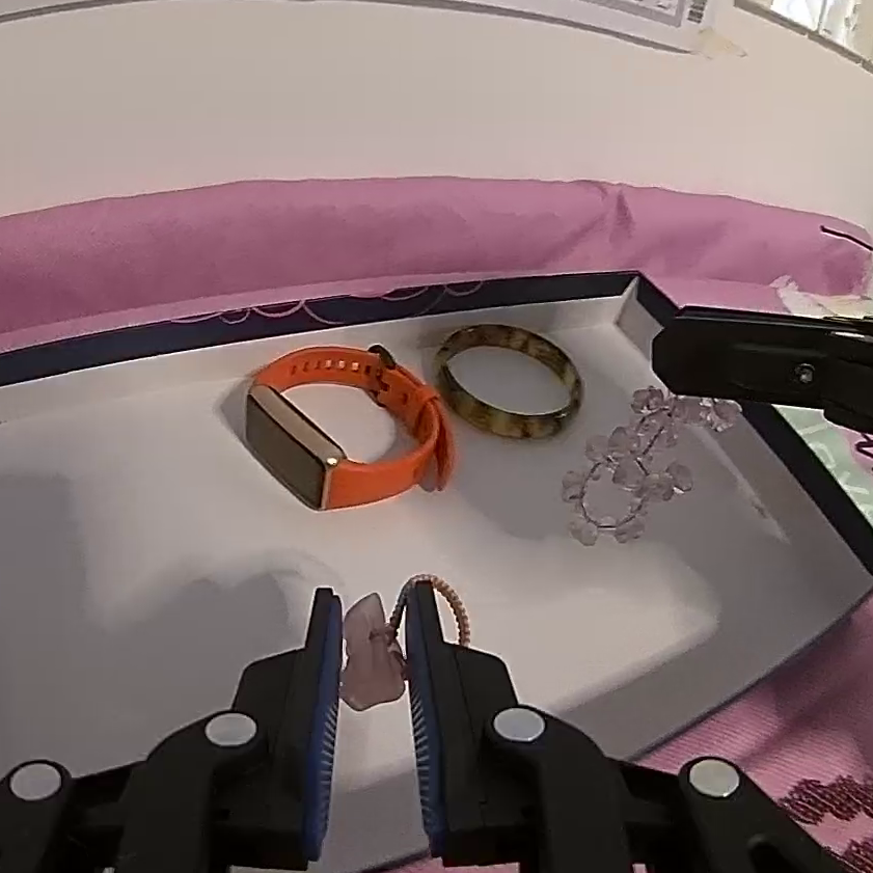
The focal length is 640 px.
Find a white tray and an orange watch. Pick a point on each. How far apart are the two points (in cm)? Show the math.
White tray: at (116, 552), depth ≈ 18.1 cm
Orange watch: at (284, 440), depth ≈ 19.5 cm
Offset in the image plane ≈ 6.1 cm
Depth offset = 19.5 - 18.1 = 1.4 cm
Distance = √(offset in the image plane² + depth offset²) = √(6.1² + 1.4²) = 6.3 cm
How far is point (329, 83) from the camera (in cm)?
26.2
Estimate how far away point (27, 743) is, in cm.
13.6
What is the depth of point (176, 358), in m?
0.227
